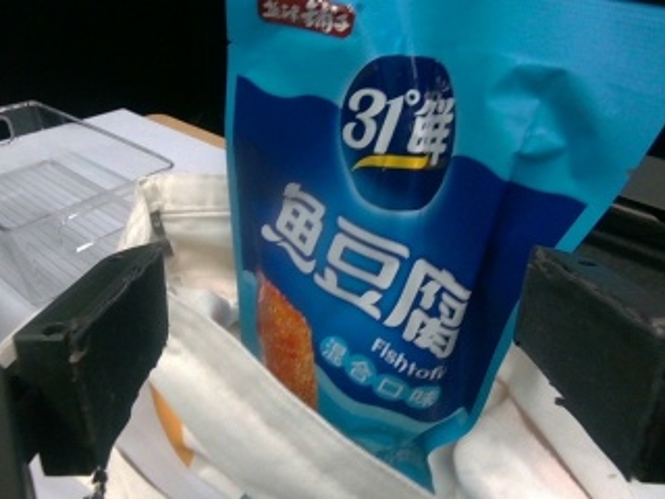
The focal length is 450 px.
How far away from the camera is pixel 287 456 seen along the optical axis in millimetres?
184

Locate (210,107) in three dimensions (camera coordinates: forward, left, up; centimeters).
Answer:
(159.0, 43.8, 51.1)

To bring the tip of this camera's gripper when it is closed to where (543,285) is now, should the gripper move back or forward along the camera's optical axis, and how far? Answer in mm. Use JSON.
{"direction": "back", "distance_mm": 22}

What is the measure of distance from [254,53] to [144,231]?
12.0 centimetres

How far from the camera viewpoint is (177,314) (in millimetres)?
213

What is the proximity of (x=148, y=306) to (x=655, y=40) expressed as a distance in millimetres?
145

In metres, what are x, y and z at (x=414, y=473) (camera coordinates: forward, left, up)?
(0.240, -0.043, -0.117)

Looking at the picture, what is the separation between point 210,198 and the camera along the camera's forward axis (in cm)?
31.3

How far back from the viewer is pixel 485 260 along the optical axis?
0.554 feet

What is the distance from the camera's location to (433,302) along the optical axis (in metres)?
0.18

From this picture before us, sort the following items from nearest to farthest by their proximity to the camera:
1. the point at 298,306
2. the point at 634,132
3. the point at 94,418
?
the point at 94,418 < the point at 634,132 < the point at 298,306

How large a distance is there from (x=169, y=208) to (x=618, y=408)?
29.2cm

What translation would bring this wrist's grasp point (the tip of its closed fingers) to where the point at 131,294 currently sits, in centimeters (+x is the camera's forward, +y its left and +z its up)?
(-3.7, 3.4, -0.1)

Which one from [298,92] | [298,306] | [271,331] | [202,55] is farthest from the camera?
[202,55]

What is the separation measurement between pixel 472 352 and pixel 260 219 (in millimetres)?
125

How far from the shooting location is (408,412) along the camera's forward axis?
21.0cm

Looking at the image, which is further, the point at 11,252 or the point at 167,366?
the point at 11,252

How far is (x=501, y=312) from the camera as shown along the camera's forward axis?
0.561ft

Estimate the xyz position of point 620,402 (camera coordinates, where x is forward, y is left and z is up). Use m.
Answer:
(0.072, -0.044, -0.023)

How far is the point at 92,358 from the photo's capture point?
2.46 inches

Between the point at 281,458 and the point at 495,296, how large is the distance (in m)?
0.11

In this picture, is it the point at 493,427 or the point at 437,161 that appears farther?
the point at 493,427

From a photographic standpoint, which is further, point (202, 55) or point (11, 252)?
point (202, 55)

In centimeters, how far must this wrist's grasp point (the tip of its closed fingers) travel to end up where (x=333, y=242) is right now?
9.6

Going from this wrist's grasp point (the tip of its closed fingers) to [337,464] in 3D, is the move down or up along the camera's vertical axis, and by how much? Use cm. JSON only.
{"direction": "down", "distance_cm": 7.4}

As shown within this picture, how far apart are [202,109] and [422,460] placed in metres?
1.59

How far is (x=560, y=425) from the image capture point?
263mm
